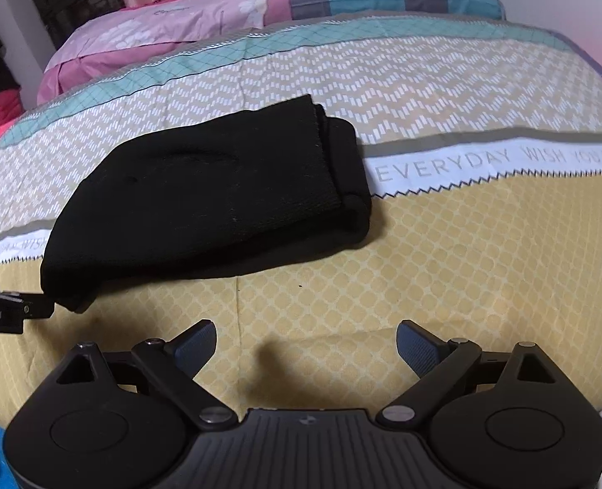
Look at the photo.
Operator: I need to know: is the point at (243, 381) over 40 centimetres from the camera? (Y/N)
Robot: N.
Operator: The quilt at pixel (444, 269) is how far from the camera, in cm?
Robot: 19.8 centimetres or so.
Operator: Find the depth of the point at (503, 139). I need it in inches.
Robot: The depth is 10.2 inches.
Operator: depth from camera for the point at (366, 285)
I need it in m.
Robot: The point at (366, 285) sits about 0.201 metres away.
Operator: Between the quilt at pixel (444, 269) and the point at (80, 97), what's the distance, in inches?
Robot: They're about 26.3 inches apart.
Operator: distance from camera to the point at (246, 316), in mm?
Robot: I'd say 199 millimetres.
